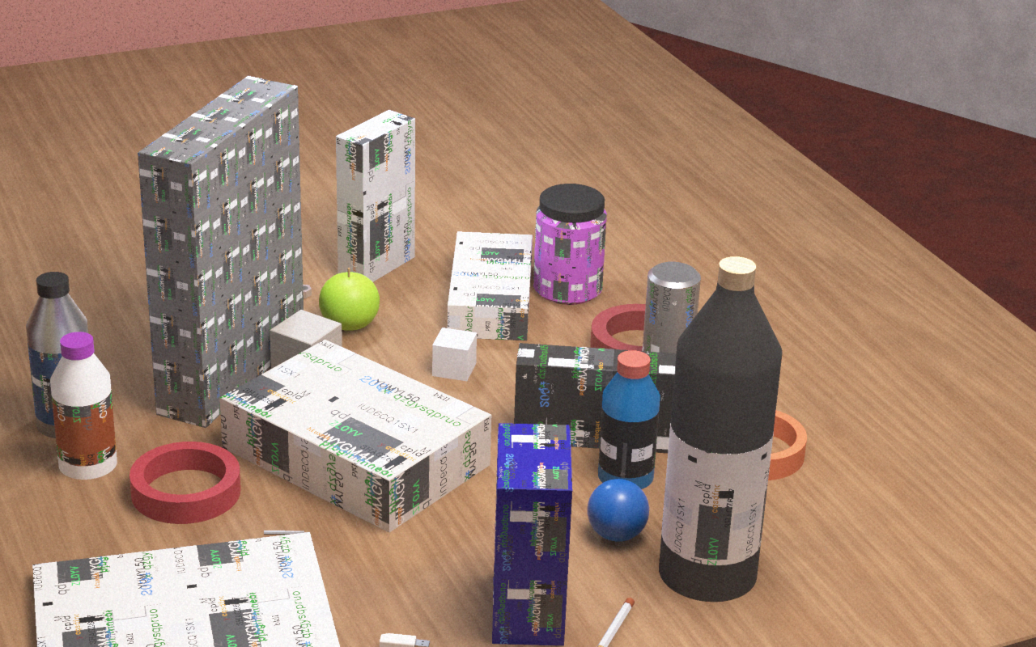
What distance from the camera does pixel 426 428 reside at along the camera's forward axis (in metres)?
1.854

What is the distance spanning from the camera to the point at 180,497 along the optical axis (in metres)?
1.803

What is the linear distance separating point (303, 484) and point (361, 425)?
7.8 cm

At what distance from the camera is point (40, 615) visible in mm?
1666

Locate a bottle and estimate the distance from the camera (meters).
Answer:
(630,422), 1.839 meters

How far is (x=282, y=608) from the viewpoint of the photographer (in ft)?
5.524

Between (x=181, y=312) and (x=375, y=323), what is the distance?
0.979 feet

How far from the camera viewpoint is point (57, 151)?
2494 millimetres

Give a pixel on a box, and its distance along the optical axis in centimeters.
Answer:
[490,285], 213.7 centimeters

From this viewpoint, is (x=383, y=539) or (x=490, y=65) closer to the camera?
(x=383, y=539)

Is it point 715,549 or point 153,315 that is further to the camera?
point 153,315

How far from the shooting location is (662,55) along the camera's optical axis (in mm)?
2838

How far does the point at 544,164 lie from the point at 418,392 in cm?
66.7

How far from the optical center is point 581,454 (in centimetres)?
193.0

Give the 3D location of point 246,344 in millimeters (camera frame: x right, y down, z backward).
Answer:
(-273, 22, -1991)

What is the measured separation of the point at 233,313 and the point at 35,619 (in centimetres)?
39.5

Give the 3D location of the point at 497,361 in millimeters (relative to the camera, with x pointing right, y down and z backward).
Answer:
(-22, 40, -2078)

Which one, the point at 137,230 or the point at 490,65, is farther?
the point at 490,65

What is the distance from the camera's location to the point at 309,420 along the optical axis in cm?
186.0
